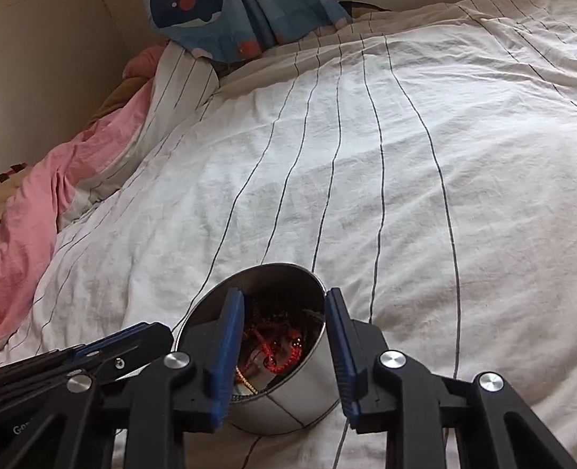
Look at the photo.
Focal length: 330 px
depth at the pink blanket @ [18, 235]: 0.365 metres
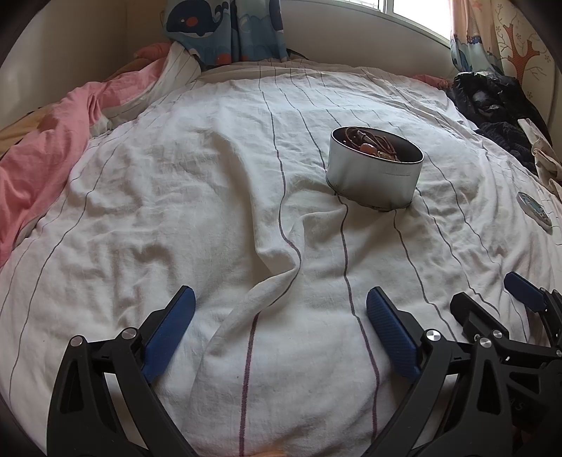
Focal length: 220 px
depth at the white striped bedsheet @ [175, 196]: 0.168 metres
